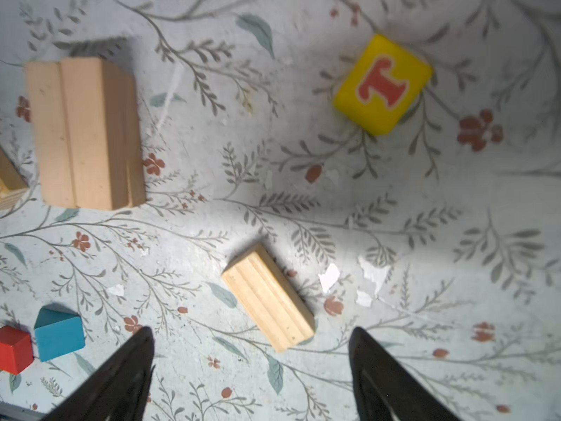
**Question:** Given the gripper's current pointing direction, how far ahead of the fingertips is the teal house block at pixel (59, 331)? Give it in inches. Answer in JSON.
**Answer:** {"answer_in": 2.7}

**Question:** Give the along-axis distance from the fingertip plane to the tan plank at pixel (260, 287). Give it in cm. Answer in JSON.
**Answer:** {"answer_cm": 4.4}

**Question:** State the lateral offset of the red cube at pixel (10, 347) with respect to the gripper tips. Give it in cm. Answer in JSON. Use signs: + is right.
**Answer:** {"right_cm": -20.8}

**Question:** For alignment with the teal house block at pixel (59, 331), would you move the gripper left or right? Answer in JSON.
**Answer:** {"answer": "left"}

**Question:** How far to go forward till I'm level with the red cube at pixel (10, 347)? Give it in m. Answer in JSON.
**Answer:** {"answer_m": 0.071}

